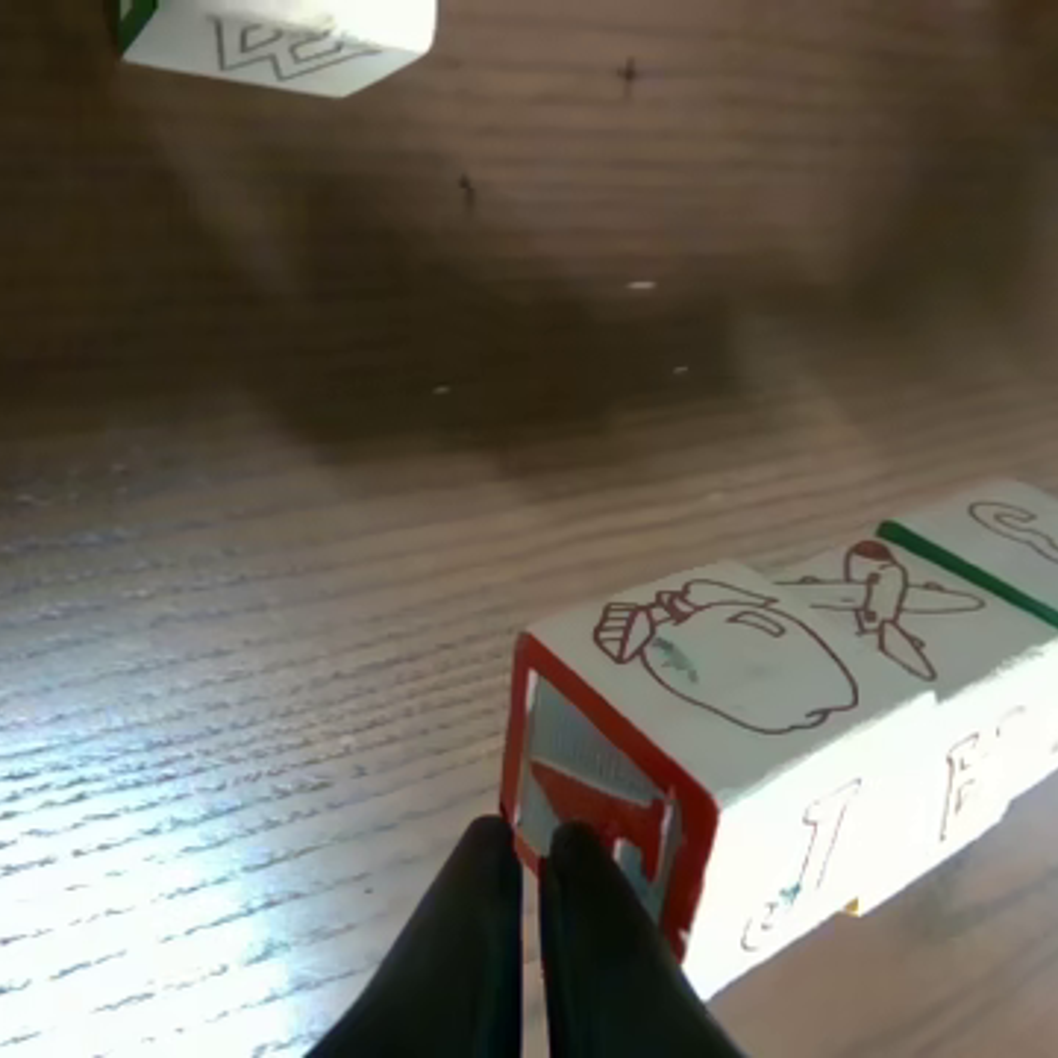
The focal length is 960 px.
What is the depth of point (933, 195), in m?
0.208
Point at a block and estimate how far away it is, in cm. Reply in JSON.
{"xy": [298, 45], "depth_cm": 11.0}
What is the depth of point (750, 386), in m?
0.189
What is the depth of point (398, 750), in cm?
15.9
